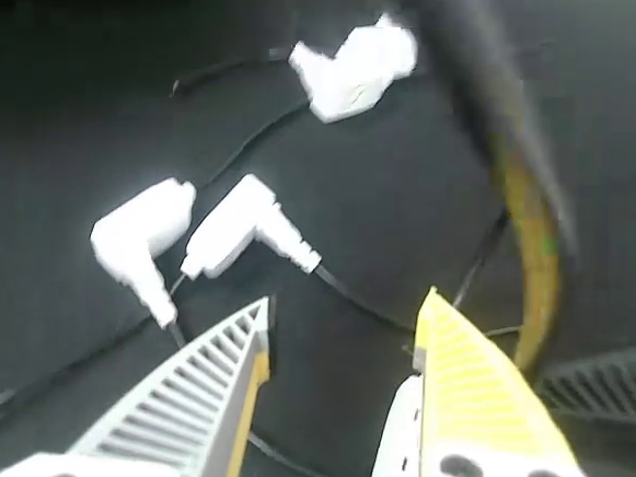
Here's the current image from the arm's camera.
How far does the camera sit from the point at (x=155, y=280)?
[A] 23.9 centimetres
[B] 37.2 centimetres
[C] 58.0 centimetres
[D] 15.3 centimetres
[A] 23.9 centimetres

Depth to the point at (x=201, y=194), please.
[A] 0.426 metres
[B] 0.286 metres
[B] 0.286 metres

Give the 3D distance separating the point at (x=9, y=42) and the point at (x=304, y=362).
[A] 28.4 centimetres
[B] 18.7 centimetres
[A] 28.4 centimetres

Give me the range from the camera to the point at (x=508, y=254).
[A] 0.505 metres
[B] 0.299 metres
[B] 0.299 metres

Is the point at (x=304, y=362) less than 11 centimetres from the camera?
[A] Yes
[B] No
[B] No

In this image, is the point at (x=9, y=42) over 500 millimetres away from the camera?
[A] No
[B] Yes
[A] No

